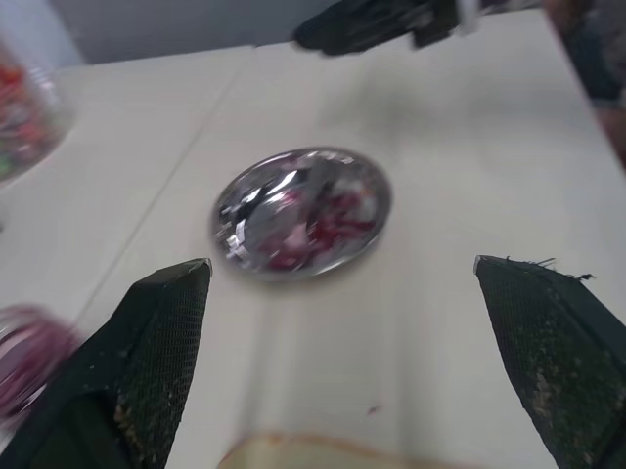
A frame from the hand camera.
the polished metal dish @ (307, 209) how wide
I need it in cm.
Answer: 13.2 cm
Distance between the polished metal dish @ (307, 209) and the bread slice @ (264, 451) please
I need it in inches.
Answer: 6.7 in
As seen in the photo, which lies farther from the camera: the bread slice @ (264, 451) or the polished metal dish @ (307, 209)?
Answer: the polished metal dish
